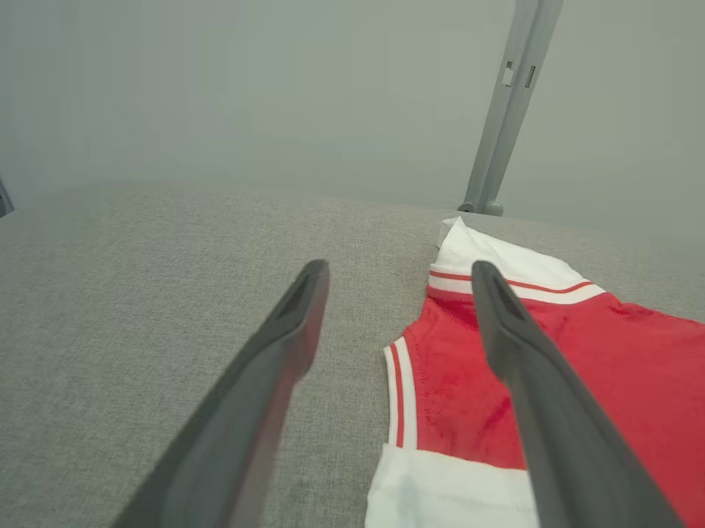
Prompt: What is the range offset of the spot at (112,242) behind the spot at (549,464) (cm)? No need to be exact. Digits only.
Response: 25

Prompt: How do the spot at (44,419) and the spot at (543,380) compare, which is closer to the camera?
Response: spot at (543,380)

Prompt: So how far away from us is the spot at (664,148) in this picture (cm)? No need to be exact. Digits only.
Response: 61

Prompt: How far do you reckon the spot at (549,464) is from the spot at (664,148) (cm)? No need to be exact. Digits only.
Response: 83

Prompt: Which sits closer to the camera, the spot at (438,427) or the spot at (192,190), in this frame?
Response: spot at (438,427)

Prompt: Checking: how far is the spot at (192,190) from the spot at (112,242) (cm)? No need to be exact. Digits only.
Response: 11

